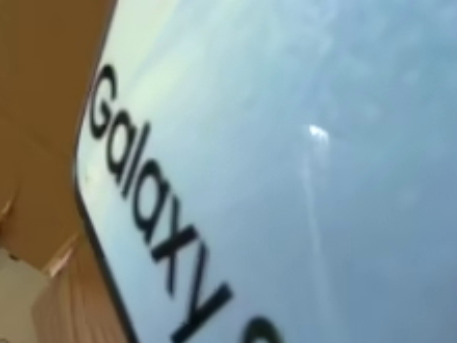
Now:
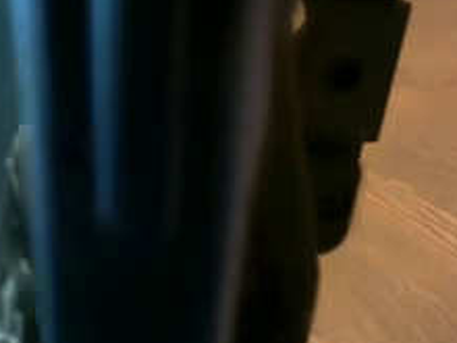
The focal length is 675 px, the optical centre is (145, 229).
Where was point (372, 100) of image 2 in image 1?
moved
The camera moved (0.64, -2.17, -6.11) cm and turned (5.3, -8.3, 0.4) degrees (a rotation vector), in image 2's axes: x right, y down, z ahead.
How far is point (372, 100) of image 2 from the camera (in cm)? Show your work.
In image 1: it moved, so can't triangulate
Depth by eye ≈ 11.1 cm
